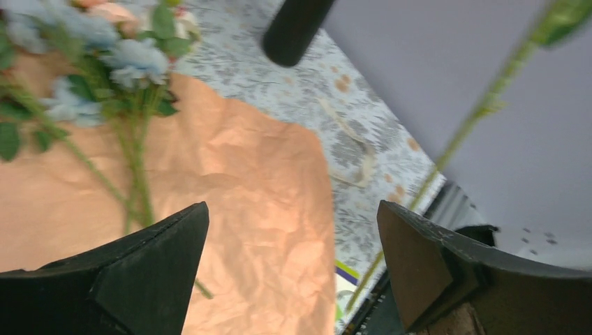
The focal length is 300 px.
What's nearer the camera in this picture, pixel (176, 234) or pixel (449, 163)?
pixel (176, 234)

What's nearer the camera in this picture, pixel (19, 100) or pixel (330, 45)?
pixel (19, 100)

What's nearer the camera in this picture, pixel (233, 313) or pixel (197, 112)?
pixel (233, 313)

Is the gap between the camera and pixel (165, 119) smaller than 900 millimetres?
Yep

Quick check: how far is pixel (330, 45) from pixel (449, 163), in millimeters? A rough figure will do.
441

